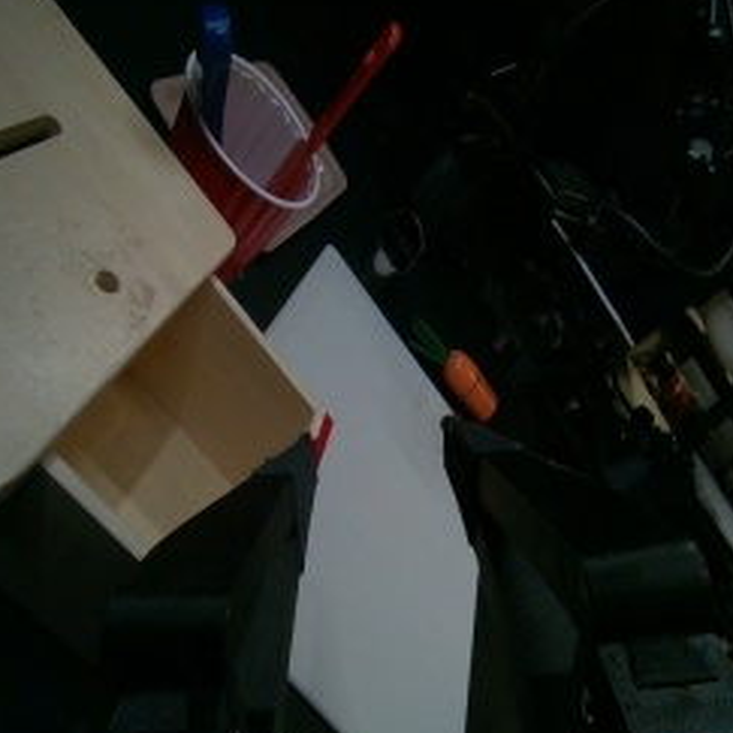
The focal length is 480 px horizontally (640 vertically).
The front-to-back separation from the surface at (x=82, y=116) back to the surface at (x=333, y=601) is 131 mm.
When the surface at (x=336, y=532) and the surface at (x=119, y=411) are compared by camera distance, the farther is the surface at (x=336, y=532).
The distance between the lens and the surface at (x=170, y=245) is 218 mm.
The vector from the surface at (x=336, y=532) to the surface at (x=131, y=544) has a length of 208 mm.
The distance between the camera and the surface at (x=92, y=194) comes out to 199 mm.
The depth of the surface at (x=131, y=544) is 180 mm.
